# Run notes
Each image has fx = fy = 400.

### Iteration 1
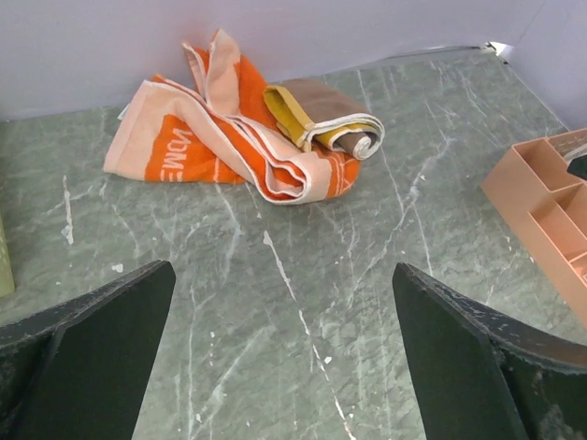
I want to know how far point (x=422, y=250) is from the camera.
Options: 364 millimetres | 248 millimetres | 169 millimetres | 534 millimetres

534 millimetres

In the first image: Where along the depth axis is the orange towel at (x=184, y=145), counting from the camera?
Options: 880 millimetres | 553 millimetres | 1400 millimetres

553 millimetres

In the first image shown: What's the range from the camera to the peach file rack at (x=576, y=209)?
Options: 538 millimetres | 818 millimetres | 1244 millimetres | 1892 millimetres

538 millimetres


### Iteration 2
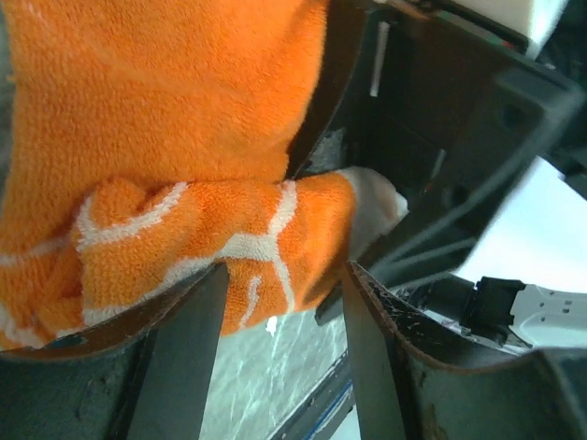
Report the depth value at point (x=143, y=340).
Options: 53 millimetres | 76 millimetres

76 millimetres

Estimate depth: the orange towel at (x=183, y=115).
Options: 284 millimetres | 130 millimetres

130 millimetres

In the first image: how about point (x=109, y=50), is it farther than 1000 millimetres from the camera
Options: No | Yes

No

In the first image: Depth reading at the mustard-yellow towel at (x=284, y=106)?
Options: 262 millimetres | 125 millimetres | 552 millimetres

552 millimetres

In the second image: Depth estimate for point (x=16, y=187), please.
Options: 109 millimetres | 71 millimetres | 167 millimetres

109 millimetres

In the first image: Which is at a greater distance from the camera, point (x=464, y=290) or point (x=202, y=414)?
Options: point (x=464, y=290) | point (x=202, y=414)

point (x=464, y=290)

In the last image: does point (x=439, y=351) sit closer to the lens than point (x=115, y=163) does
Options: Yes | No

Yes

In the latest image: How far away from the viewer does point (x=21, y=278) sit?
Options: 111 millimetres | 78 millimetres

111 millimetres

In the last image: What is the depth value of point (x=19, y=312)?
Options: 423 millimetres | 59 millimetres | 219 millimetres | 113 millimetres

113 millimetres

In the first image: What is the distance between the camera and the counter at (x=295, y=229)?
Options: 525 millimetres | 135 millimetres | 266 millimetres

525 millimetres

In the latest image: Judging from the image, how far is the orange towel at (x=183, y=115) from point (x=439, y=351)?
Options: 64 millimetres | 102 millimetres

102 millimetres

